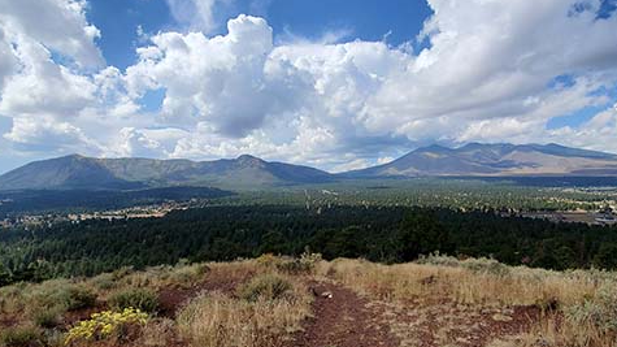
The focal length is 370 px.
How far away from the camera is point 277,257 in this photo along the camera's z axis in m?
16.5

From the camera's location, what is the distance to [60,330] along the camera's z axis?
7.81m

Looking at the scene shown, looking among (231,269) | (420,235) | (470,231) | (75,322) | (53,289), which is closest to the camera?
(75,322)

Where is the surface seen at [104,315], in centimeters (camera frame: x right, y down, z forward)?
(-424, 297, 791)

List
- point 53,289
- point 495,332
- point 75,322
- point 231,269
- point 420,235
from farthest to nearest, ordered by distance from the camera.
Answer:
point 420,235 → point 231,269 → point 53,289 → point 75,322 → point 495,332

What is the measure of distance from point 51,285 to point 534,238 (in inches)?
2940

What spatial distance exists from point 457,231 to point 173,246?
175 ft

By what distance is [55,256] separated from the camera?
235ft

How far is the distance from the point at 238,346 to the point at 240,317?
1.33 m

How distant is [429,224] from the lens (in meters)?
33.6

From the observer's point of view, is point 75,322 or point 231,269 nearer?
point 75,322

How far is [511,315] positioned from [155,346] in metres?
6.71

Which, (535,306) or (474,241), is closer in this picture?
(535,306)

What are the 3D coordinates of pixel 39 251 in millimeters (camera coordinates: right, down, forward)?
(-54425, 15999, 76977)

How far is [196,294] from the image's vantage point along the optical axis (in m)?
10.5

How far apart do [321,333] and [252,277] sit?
5.02m

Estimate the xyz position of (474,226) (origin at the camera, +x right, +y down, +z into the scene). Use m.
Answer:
(34.55, 11.28, 77.23)

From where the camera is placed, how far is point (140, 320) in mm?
7801

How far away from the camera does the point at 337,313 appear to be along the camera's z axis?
8622 millimetres

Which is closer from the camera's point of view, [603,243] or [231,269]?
[231,269]

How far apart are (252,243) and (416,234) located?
4595 centimetres

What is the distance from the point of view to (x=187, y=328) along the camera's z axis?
282 inches

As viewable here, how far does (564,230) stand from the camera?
247 feet
